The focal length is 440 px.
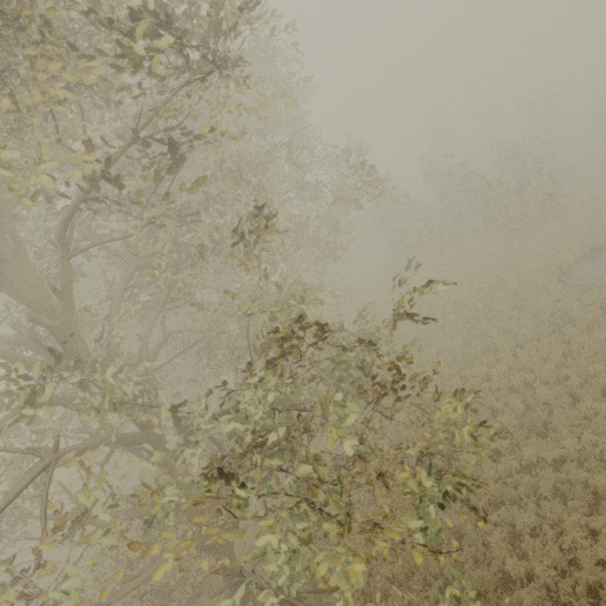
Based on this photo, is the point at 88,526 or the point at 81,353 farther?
the point at 88,526

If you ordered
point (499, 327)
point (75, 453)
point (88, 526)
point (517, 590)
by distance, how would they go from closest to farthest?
point (75, 453)
point (517, 590)
point (499, 327)
point (88, 526)

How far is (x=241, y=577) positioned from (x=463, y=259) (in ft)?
69.2

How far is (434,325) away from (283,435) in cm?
1544

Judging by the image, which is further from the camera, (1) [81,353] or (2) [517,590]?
(2) [517,590]

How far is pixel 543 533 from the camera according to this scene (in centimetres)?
1116

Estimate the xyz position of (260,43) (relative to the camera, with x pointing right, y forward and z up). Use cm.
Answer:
(-174, 1760, 1098)

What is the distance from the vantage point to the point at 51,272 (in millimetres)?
10813

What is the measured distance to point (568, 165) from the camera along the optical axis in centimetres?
2996

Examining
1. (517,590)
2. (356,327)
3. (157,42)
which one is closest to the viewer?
(157,42)

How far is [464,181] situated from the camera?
2677 centimetres

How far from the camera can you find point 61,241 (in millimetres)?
7471

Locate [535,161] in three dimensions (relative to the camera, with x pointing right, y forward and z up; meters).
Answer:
(16.29, 28.41, 9.94)

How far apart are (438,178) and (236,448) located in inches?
949

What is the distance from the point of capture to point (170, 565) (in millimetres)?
5458

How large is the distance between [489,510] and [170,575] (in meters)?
8.89

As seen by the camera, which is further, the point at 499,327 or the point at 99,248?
the point at 499,327

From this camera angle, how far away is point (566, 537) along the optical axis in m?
10.3

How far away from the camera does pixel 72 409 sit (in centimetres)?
847

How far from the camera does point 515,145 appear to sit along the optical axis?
1267 inches

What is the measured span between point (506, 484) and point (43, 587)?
1611 cm
